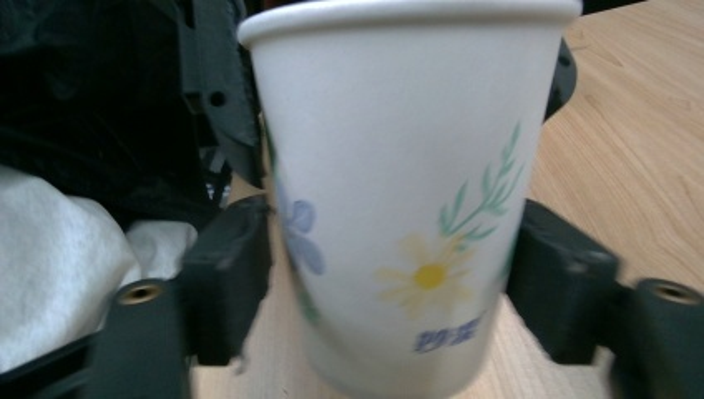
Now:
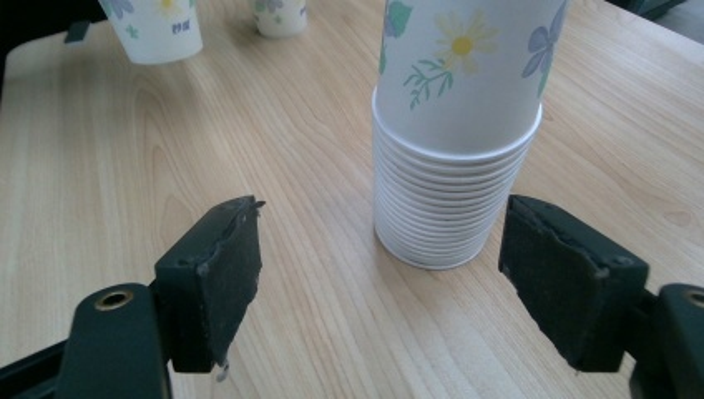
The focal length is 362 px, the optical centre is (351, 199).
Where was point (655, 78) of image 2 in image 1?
out of view
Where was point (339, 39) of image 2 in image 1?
[582, 124]
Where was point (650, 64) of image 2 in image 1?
out of view
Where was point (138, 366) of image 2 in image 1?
on the gripper
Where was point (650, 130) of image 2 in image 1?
out of view
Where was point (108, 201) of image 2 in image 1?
hidden
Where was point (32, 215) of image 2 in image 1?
hidden
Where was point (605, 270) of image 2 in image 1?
on the gripper
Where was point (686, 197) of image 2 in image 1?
out of view
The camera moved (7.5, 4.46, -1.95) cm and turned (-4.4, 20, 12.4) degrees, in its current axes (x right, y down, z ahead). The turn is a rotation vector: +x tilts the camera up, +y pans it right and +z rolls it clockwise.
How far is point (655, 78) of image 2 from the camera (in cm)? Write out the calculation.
Match in image 1: out of view, so can't triangulate
Depth ≈ 30.1 cm
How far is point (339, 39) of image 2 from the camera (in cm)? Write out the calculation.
Match in image 1: (582, 124)
Lens distortion: small
With the camera's turn undone = (582, 124) rotated by (4.4, -20, -12.4) degrees = (414, 76)
Shift in x = 414 − 339 = 75 px
Pixels from centre = 414 − 351 = 63 px
Depth = (focal length × move right − pixels from centre × move ahead) / shift = (362 × 7.5 − 63 × (-1.95)) / 75 = (2715 − (-122.85)) / 75 = 2837.85 / 75 = 37.8 cm
